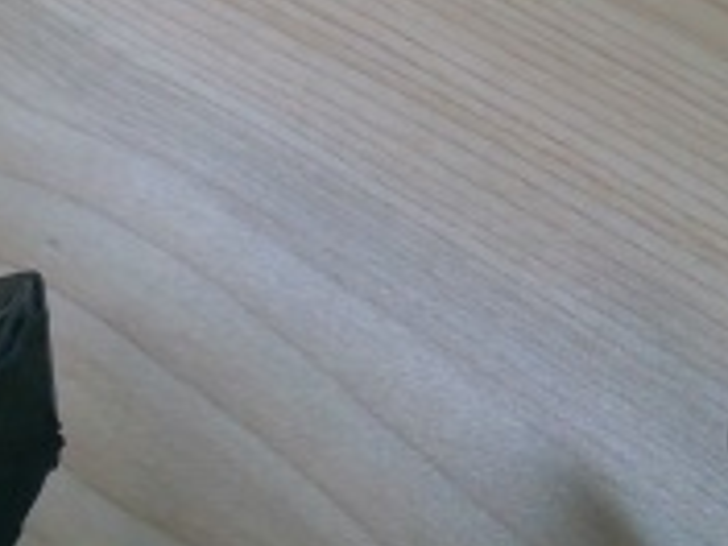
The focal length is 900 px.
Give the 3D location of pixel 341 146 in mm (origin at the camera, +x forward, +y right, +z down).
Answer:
(141, -4, -20)

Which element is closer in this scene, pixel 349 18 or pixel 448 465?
pixel 448 465

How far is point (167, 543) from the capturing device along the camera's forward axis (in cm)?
11.2

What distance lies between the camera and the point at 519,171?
0.141m

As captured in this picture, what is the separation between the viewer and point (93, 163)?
0.136 meters

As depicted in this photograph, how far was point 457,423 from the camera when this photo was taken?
0.122 meters

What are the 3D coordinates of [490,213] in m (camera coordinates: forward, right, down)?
(0.137, 0.019, -0.009)

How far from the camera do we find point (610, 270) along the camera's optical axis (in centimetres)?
13.4

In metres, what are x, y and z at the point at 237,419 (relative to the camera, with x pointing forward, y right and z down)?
(0.120, -0.017, 0.019)

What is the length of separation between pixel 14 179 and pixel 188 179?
0.086 feet

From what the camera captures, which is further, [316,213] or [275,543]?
[316,213]

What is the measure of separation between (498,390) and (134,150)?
6.6 cm

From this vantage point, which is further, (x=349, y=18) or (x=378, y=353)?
(x=349, y=18)

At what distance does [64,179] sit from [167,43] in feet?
0.100

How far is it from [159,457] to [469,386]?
0.043 m

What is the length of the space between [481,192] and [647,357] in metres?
0.034

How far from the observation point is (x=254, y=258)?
131mm

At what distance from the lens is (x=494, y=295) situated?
0.429ft

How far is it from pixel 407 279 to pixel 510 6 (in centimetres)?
5.7

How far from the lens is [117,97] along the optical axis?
0.465 feet

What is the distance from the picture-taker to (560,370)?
12.7cm
